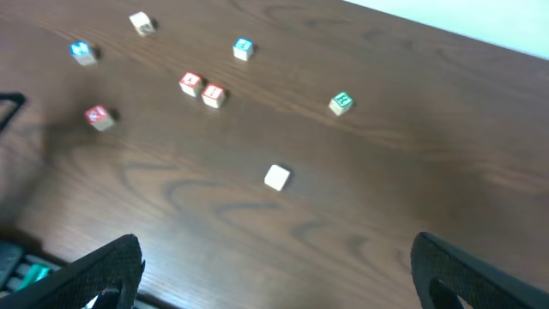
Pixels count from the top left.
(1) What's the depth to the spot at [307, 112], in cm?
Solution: About 55.3 cm from the camera.
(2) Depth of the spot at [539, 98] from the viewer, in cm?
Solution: It's roughly 58.7 cm from the lens.
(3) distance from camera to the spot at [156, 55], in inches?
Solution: Approximately 23.3 in.
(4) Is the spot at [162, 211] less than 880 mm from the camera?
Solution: yes
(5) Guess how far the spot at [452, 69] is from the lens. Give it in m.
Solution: Approximately 0.608 m.
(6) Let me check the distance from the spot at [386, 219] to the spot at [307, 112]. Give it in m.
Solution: About 0.243 m apart.
